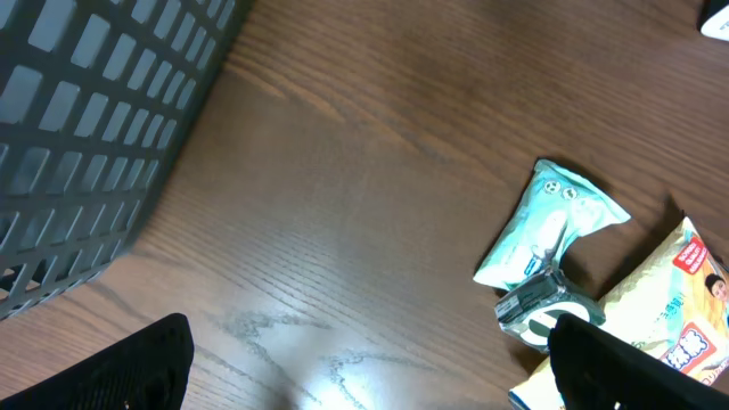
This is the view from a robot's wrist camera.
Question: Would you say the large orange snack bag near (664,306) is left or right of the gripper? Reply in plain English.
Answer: To line up with the large orange snack bag near (664,306), the gripper must shift right.

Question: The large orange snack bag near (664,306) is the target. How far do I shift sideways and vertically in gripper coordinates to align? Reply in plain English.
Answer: The in-plane displacement from the gripper axis to the large orange snack bag near (664,306) amounts to 0.236 m right and 0.127 m down.

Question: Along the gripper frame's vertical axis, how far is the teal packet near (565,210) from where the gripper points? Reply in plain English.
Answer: The up/down move of the end effector in its own frame that lines it up with the teal packet near (565,210) is 0.067 m down.

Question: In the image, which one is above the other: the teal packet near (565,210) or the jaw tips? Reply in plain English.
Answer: The teal packet near (565,210) appears above the jaw tips in the image.

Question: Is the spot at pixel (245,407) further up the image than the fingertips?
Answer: No.

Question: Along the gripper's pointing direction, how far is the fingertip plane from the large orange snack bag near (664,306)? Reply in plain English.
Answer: The gripper's remaining advance to be level with the large orange snack bag near (664,306) is 0.155 m.

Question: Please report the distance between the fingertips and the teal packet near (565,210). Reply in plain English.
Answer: Straight-line range from the fingertips to the teal packet near (565,210): 0.275 m.

